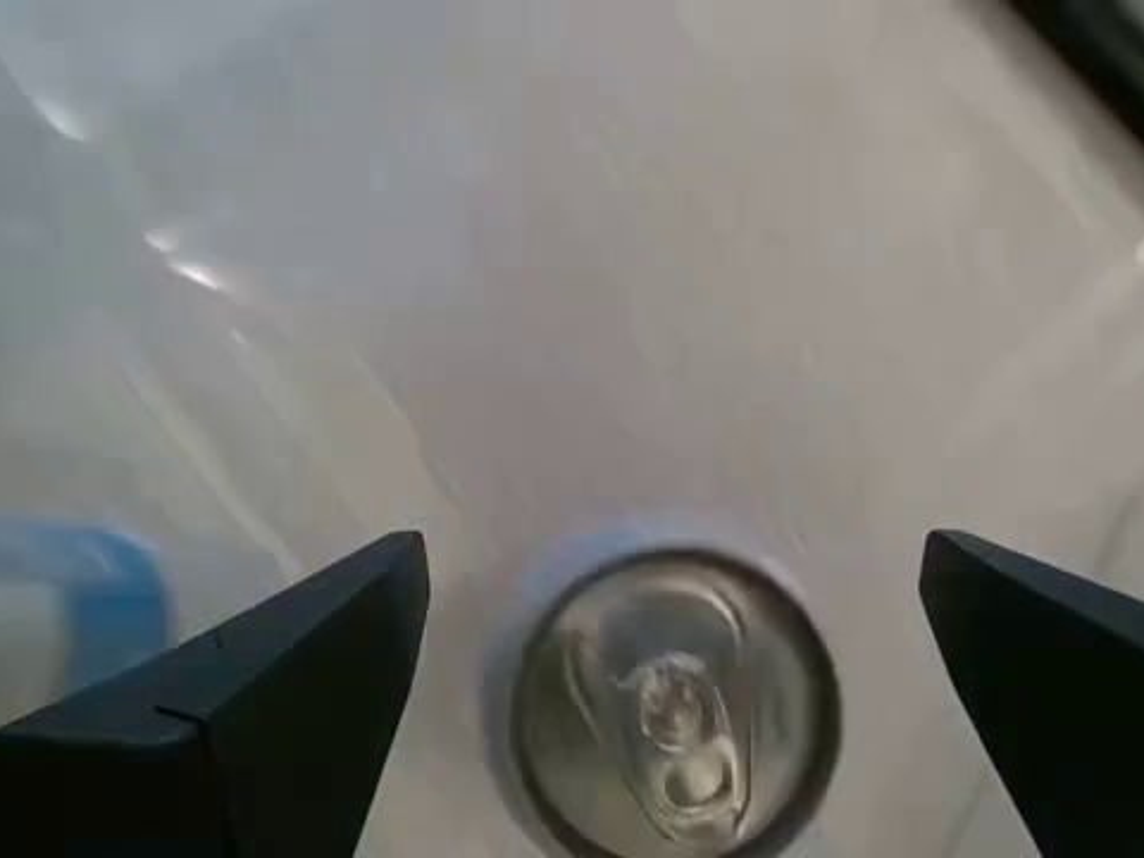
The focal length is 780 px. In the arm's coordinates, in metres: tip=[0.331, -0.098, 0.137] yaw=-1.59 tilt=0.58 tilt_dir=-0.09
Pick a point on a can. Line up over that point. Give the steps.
Can: pixel (670, 706)
Where the gripper would land: (622, 587)
Error right in the picture ≈ 0.016 m
Error up in the picture ≈ -0.038 m
Picture right, in the arm's axes = (cos(yaw), sin(yaw)) = (cos(-1.59), sin(-1.59)) = (-0.019, -1.000)
Picture up, in the arm's axes = (-sin(yaw), cos(yaw)) = (1.000, -0.019)
Move = error right * picture right + error up * picture up = 0.016 * (-0.019, -1.000) + (-0.038) * (1.000, -0.019) = (-0.038, -0.015) m
New position = tip + move = (0.331, -0.098) + (-0.038, -0.015) = (0.293, -0.113) m
Distance to move = sqrt((-0.038)^2 + (-0.015)^2) = 0.041 m
Lined up to begin with (within 0.02 m)? 0.041 >= 0.02, so no
